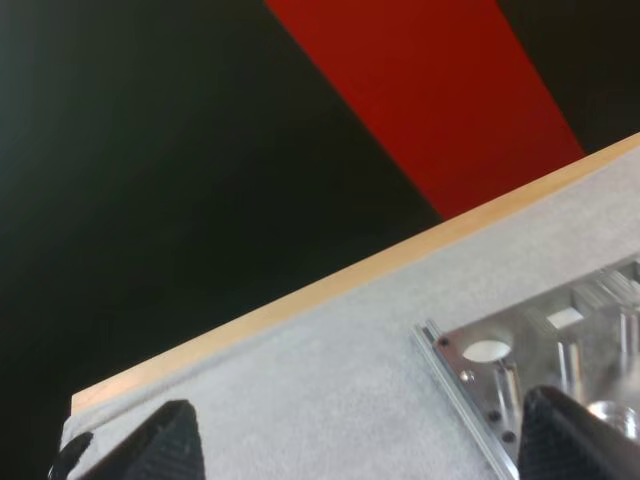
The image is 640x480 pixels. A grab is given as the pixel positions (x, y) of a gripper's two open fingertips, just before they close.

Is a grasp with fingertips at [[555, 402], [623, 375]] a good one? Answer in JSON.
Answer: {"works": false, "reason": "misses"}

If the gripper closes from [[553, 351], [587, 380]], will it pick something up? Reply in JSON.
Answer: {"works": true}

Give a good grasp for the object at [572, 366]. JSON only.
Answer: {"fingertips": [[549, 358], [594, 371]]}

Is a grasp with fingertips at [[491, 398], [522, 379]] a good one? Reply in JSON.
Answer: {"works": true}

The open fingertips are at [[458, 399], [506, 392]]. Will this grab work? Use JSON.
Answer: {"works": false, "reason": "finger_hits_object"}

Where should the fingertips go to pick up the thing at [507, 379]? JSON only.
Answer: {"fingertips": [[485, 394], [534, 388]]}

